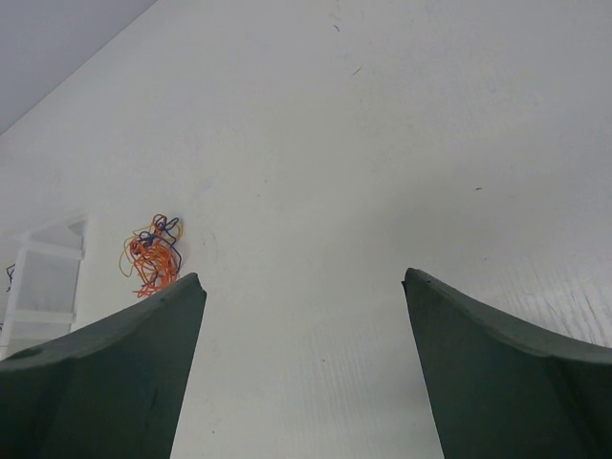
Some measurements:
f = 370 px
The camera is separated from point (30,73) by 70.9 cm.
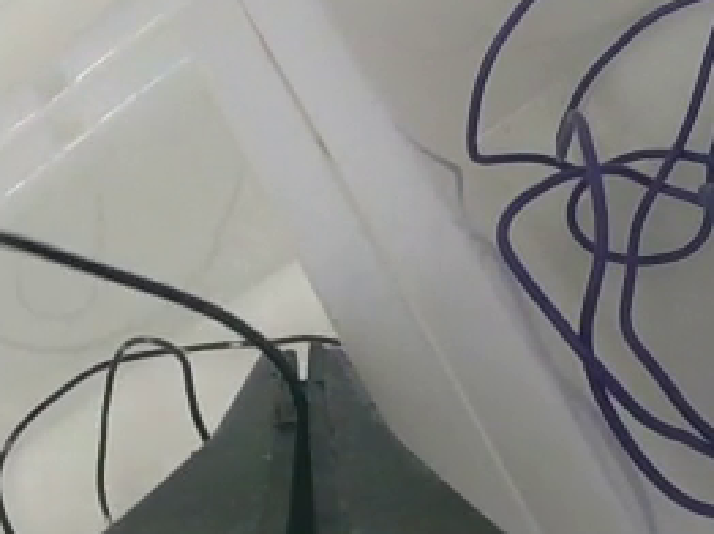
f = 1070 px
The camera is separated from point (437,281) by 14.2 cm.
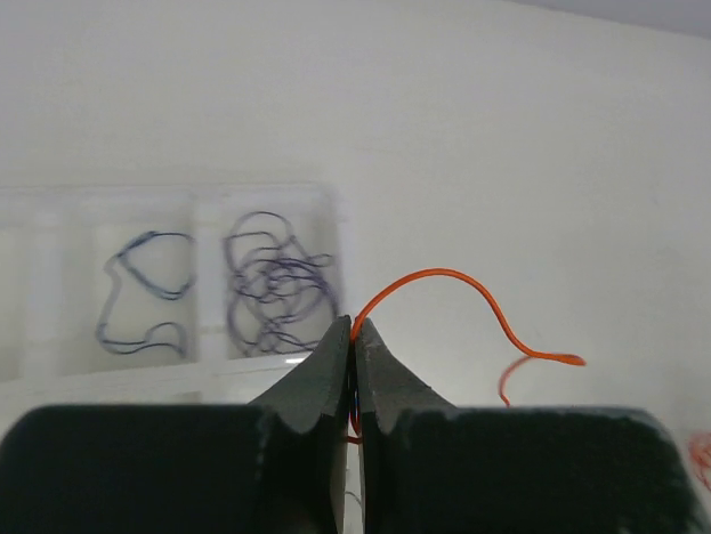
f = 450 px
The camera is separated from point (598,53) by 63.7 cm.
